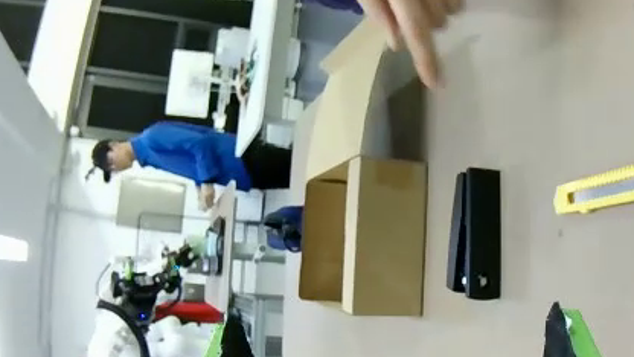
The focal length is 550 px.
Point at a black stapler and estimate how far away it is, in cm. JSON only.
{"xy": [473, 241], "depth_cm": 49.2}
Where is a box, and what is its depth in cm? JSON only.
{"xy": [365, 209], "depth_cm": 61.7}
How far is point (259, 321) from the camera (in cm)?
251.4
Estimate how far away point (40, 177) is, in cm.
476.8
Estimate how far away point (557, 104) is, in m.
0.445
